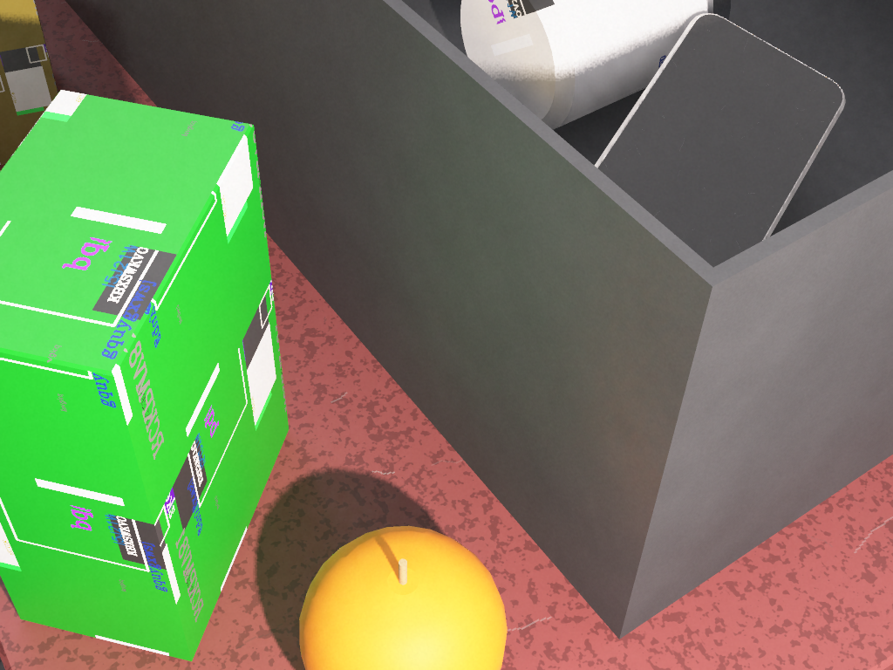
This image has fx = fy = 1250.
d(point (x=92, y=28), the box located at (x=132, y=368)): 37.8 cm
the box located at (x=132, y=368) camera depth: 31.0 cm
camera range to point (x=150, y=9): 54.4 cm
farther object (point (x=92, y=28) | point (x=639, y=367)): point (x=92, y=28)
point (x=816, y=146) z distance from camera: 53.3 cm
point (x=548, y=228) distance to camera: 34.1 cm
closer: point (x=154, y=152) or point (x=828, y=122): point (x=154, y=152)
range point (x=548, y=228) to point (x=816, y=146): 23.8 cm
